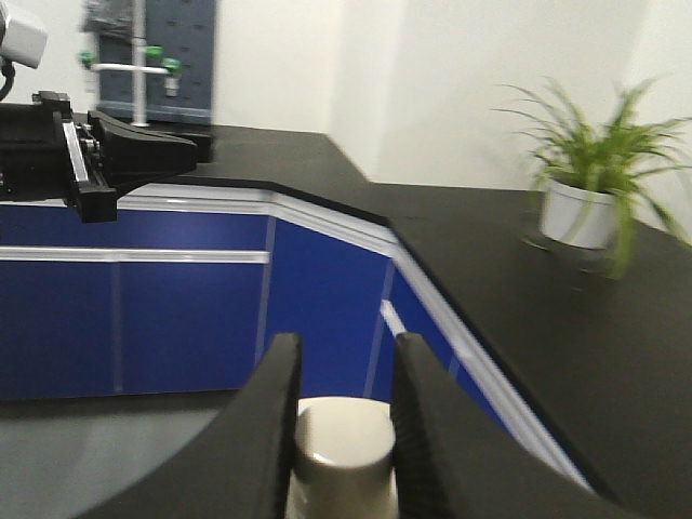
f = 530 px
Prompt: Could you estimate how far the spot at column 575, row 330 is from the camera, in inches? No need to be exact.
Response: 33 inches

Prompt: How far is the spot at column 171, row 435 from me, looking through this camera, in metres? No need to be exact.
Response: 1.65 metres

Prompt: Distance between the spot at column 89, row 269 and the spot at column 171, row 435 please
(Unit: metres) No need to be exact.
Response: 0.58 metres

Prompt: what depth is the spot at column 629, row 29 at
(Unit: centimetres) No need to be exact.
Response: 149 centimetres

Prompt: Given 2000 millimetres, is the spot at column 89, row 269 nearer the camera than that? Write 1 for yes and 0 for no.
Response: 1

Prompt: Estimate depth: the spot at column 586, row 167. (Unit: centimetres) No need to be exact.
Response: 115 centimetres

